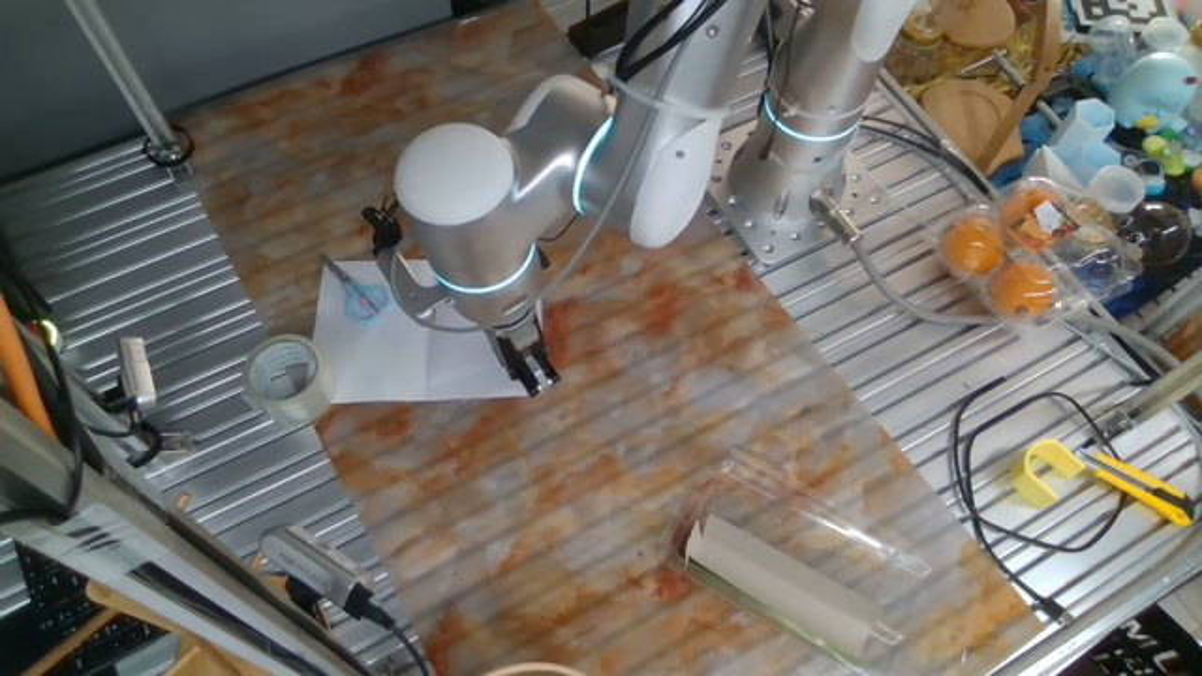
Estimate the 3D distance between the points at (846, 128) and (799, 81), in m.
0.102
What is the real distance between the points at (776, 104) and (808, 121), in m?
0.047
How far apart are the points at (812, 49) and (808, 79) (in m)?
0.039
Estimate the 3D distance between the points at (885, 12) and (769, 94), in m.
0.219
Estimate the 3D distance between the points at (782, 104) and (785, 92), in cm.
2.0
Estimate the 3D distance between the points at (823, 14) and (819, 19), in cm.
1.1
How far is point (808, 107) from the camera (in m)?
1.040
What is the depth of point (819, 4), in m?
0.930
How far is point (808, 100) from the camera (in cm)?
103.1
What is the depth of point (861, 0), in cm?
88.1
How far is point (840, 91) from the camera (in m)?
1.009
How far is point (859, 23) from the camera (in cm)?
90.7
